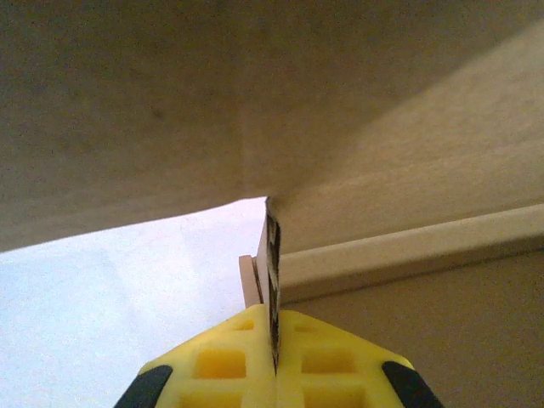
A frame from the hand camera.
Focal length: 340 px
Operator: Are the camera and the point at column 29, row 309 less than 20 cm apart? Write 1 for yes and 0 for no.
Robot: 0
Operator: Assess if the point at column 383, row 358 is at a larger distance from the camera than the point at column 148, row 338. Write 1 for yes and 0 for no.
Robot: 0
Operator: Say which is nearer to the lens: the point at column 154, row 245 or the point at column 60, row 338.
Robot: The point at column 60, row 338.
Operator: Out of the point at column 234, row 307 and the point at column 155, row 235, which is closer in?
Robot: The point at column 234, row 307.
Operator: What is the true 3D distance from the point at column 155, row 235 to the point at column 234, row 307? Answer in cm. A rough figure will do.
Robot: 13 cm.
